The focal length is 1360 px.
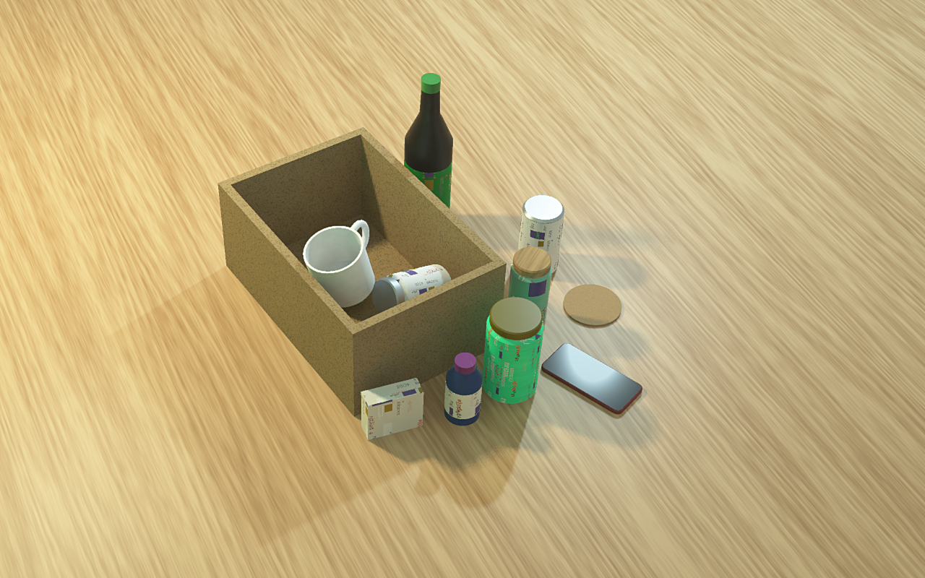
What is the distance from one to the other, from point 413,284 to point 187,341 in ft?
1.195

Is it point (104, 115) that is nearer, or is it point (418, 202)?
point (418, 202)

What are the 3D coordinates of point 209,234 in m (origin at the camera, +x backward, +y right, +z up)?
(-2.225, -0.412, 0.089)

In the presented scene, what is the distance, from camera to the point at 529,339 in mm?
1901

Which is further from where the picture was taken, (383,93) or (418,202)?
(383,93)

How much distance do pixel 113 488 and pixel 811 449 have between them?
97.9cm

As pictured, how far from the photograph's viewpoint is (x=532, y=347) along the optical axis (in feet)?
6.265

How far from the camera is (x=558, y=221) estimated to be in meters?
2.111

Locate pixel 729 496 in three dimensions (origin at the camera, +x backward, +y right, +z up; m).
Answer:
(-1.884, 0.369, -0.287)

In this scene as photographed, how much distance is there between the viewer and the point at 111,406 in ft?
6.404

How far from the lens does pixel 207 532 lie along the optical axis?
5.915ft

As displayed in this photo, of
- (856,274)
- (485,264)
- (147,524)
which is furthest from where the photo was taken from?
(856,274)

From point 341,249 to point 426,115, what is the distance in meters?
0.255

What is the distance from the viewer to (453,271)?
207.3 cm

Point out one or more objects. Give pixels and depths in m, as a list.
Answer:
- phone (592,378): 2.020 m
- box (392,408): 1.899 m

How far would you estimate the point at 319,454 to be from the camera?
1905 millimetres

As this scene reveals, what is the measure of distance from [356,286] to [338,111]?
634mm

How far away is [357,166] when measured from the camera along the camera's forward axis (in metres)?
2.197
